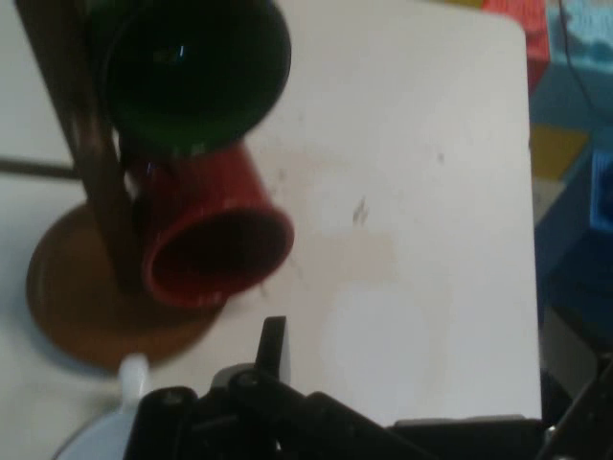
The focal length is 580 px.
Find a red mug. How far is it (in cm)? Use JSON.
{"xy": [215, 235], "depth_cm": 44.5}
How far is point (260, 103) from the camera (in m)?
0.30
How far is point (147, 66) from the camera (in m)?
0.31
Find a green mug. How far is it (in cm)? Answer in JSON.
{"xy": [190, 72], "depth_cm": 31.7}
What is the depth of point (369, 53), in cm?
64.2
